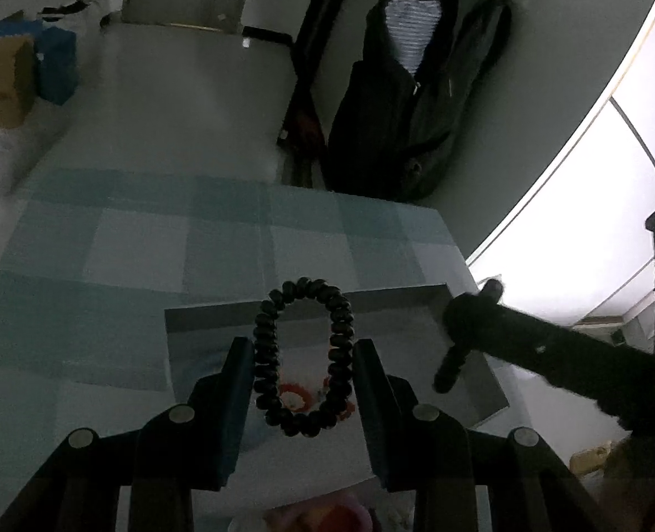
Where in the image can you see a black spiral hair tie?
[302, 406]

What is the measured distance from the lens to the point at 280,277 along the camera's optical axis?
256mm

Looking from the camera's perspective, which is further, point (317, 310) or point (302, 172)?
point (302, 172)

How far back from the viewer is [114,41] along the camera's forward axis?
1312 mm

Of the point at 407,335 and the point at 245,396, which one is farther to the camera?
the point at 407,335

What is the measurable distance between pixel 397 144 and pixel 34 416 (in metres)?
0.528

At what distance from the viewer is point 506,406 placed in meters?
0.176

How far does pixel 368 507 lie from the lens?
0.168 metres

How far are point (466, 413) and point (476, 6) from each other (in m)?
0.501

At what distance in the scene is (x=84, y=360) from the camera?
0.159 meters

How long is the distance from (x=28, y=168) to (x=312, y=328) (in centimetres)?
97.2

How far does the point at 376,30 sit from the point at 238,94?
1110 millimetres

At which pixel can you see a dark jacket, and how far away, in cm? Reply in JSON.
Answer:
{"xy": [418, 81], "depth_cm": 43.4}

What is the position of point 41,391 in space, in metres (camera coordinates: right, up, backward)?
(-0.160, -0.072, -0.134)

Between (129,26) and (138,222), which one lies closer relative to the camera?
(138,222)

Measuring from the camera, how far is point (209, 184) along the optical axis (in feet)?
0.956

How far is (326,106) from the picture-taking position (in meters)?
1.105

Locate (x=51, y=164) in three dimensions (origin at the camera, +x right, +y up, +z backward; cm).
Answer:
(-76.9, 29.0, -70.3)

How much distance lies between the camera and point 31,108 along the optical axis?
2.092ft
